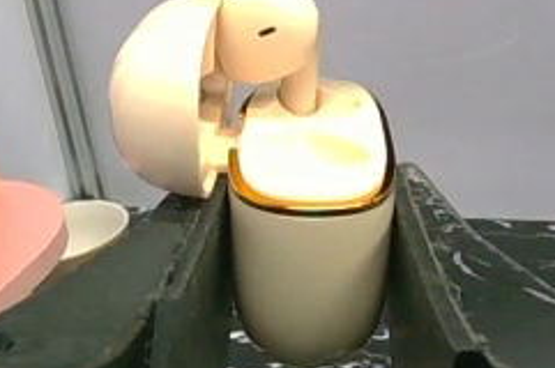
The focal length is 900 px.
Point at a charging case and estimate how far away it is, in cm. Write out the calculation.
Location: (312, 175)
Opposite edges: (162, 6), (379, 312)
Size in the image = sqrt((379 - 162)^2 + (312 - 6)^2) = 375 px
True size ≈ 5.1 cm
Distance from the camera = focal length * true size / size in the image = 900 * 5.1 / 375 = 12.2 cm
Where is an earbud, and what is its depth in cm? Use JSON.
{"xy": [265, 33], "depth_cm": 13.2}
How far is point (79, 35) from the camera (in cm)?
100.8
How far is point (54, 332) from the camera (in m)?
0.08
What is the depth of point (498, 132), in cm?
87.2
